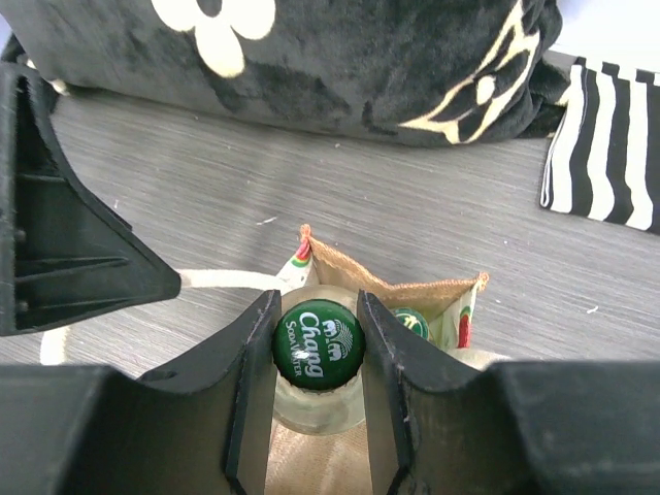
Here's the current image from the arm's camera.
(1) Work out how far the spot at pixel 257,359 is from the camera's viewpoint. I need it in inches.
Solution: It's about 3.9in away.
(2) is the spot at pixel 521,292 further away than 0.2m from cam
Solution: yes
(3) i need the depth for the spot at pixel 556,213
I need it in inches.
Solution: Roughly 16.6in from the viewpoint.
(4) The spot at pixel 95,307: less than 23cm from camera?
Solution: yes
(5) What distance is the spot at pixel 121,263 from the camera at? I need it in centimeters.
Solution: About 18.7cm from the camera.
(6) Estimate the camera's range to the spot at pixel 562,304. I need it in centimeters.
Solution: Estimated at 39.2cm.
